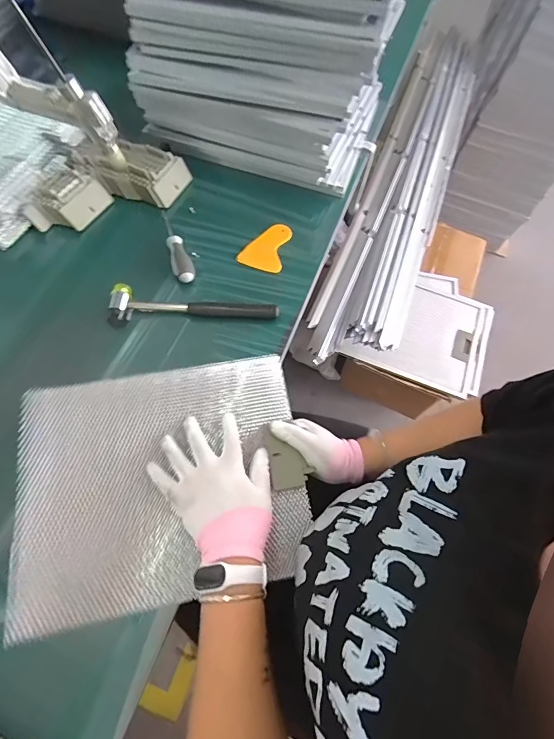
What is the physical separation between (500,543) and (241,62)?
25.38 inches

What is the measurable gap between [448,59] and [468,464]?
4.451 ft

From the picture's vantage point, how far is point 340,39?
0.476 metres

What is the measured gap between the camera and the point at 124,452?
468mm

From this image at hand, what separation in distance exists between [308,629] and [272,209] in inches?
26.91

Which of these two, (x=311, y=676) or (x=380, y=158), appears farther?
(x=380, y=158)

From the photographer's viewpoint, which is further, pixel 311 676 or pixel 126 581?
pixel 126 581

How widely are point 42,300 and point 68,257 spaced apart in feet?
0.325

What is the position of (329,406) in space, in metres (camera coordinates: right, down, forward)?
(0.188, 0.134, 1.344)

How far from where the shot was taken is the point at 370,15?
45.3 cm

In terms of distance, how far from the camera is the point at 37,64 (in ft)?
3.057

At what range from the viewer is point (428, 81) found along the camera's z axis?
3.587ft

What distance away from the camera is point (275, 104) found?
555 mm

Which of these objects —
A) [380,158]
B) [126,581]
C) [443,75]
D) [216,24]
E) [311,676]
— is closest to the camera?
[311,676]

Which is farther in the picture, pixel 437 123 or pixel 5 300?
pixel 437 123

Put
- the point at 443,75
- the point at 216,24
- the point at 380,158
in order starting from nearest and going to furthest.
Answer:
the point at 216,24 < the point at 380,158 < the point at 443,75

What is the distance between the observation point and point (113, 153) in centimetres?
23.9

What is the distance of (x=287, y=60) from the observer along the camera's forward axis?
1.682ft

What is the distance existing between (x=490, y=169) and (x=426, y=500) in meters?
1.505

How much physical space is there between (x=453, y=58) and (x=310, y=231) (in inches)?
35.60

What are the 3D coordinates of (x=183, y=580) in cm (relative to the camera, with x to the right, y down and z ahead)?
(-10.3, 23.3, 41.0)

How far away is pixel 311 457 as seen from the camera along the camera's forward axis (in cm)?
46.4

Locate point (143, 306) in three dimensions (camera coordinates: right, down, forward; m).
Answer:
(-0.199, -0.093, 0.551)
